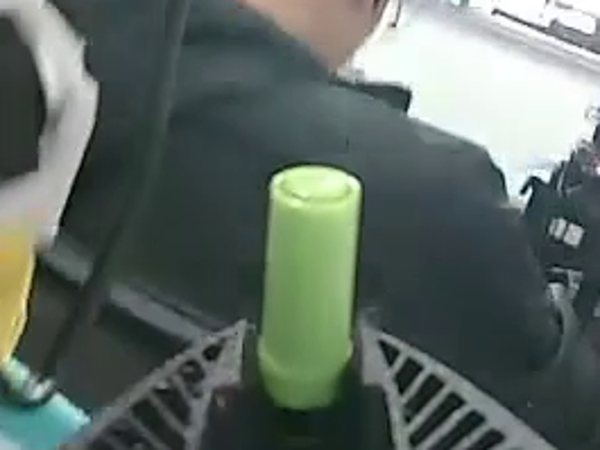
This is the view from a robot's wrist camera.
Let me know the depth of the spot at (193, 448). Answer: 109 millimeters.
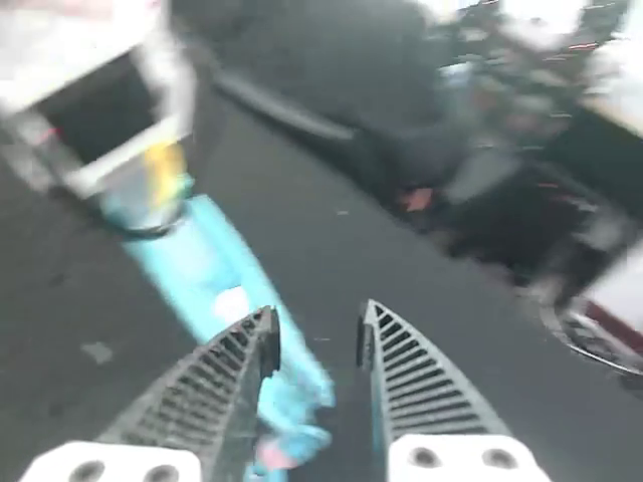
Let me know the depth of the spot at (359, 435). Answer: 324 millimeters.
